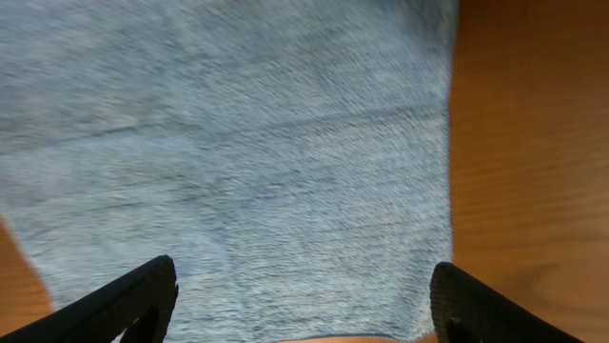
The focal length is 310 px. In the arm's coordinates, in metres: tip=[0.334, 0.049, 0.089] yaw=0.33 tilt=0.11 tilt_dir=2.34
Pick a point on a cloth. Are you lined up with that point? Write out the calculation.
Cloth: pixel (225, 125)
Where the gripper would land: (310, 174)
Gap right in the picture ≈ -0.051 m
Gap up in the picture ≈ 0.030 m
Picture right, in the arm's axes = (cos(yaw), sin(yaw)) = (cos(0.33), sin(0.33)) = (0.946, 0.324)
Picture up, in the arm's axes = (-sin(yaw), cos(yaw)) = (-0.324, 0.946)
Move = gap right × picture right + gap up × picture up = -0.051 × (0.946, 0.324) + 0.030 × (-0.324, 0.946) = (-0.058, 0.012) m
New position = tip + move = (0.334, 0.049) + (-0.058, 0.012) = (0.276, 0.061) m
Distance to move = √((-0.058)² + 0.012²) = 0.059 m
Lined up (within 0.02 m)? 0.059 ≥ 0.02, so no
